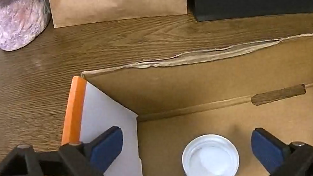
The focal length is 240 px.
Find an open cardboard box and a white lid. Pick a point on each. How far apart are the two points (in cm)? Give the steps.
Open cardboard box: pixel (221, 84), depth ~ 19.2 cm
White lid: pixel (210, 161), depth ~ 16.1 cm
Difference across the image ~ 5.5 cm
Depth difference = 19.2 - 16.1 = 3.1 cm
Straight-line distance = sqrt(difference across the image**2 + depth difference**2) = sqrt(5.5**2 + 3.1**2) = 6.3 cm
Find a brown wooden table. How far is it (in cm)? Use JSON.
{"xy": [13, 77], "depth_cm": 26.0}
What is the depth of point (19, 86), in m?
0.248
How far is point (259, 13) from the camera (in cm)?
30.4
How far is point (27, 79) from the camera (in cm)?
25.5
